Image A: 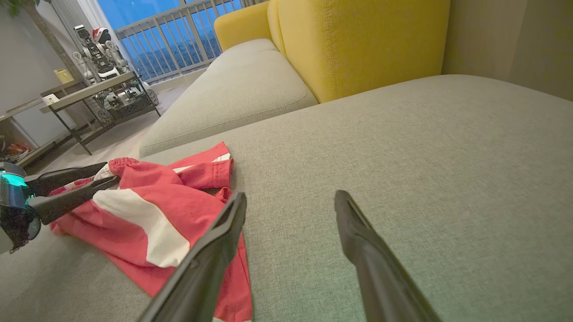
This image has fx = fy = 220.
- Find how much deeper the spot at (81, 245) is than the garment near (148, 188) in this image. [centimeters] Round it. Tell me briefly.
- Close to 5 cm.
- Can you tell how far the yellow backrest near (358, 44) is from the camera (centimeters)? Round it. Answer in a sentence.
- That's 46 cm.
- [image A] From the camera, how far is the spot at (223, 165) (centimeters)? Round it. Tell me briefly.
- Around 24 cm.
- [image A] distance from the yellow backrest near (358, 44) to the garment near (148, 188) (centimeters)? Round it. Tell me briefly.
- About 47 cm, straight-line.
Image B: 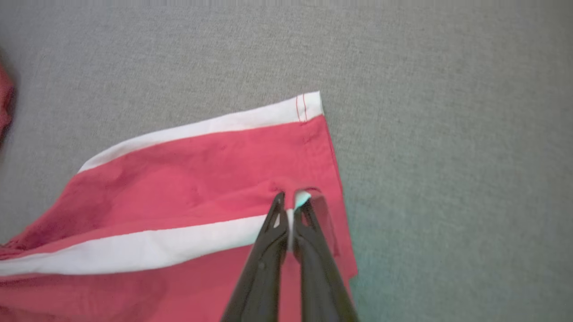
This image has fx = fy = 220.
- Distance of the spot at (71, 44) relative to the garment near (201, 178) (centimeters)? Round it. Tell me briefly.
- Around 27 cm.
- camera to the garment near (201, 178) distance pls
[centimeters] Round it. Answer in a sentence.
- It's about 17 cm away.
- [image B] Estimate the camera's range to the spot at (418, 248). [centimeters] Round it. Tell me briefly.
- Maybe 16 cm.
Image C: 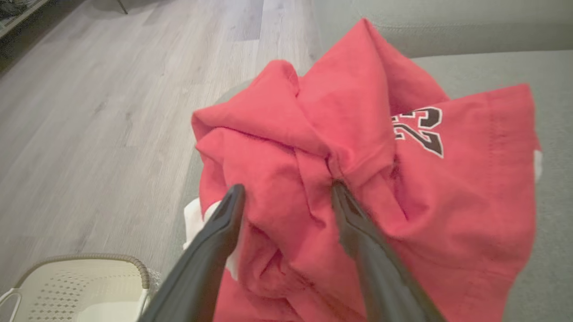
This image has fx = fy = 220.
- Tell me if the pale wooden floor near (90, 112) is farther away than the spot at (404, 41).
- yes
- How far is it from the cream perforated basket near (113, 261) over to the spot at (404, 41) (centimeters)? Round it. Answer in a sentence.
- My estimate is 69 cm.
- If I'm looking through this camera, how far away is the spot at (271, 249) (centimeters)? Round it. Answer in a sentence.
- Its depth is about 11 cm.
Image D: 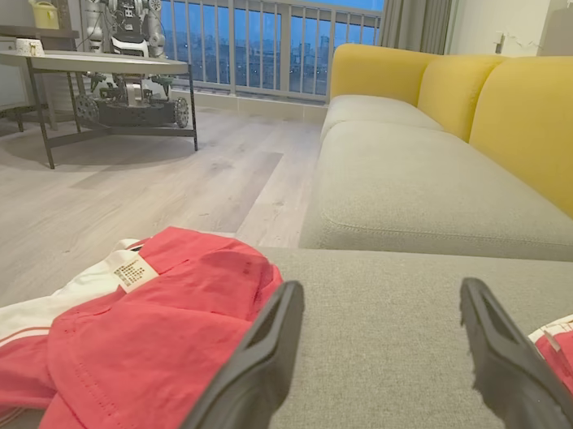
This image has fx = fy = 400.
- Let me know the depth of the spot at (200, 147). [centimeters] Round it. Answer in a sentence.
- I'd say 238 cm.
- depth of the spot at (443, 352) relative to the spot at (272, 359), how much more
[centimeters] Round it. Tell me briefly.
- Estimated 23 cm.
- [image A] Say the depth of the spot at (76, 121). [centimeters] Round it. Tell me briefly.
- Depth: 226 cm.
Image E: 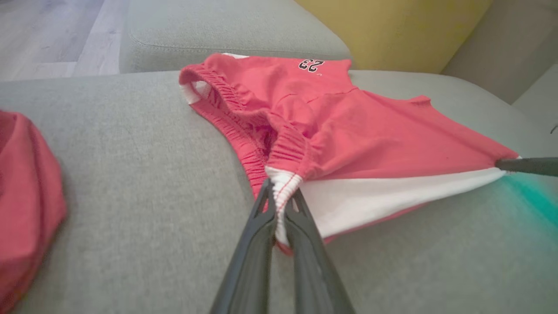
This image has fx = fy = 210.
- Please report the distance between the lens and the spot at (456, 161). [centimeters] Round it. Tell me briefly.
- Depth: 23 cm.
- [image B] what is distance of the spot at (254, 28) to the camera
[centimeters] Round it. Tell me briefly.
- 21 cm, roughly.
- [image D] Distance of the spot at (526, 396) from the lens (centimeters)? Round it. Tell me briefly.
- 6 cm from the camera.
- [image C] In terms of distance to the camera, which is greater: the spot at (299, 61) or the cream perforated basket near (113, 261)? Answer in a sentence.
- The farther one is the spot at (299, 61).
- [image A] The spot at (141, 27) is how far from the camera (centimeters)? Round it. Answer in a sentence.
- It's roughly 300 cm from the lens.
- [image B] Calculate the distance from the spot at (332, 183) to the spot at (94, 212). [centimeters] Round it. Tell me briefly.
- roughly 20 cm
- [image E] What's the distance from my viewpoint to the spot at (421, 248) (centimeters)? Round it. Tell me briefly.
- Roughly 16 cm from the viewpoint.
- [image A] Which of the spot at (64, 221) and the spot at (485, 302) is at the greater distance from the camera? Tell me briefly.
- the spot at (64, 221)
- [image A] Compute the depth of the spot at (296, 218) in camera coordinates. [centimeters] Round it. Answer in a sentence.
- The spot at (296, 218) sits about 20 cm away.
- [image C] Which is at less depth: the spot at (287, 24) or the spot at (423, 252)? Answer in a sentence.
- I'd say the spot at (423, 252).
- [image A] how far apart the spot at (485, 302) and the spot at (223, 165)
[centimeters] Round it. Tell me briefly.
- About 23 cm.
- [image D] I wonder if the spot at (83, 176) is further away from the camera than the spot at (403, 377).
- yes
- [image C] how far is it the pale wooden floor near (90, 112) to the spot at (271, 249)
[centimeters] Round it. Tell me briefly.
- Roughly 111 cm.
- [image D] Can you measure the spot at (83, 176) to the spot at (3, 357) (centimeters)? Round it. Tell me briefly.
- ~168 cm
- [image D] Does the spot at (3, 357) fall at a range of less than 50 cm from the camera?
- yes
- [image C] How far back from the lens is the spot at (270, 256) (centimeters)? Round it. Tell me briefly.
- Roughly 11 cm.
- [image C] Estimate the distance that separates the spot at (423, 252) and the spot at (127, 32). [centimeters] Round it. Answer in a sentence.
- I get 163 cm.
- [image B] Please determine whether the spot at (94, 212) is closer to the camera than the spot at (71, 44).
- yes
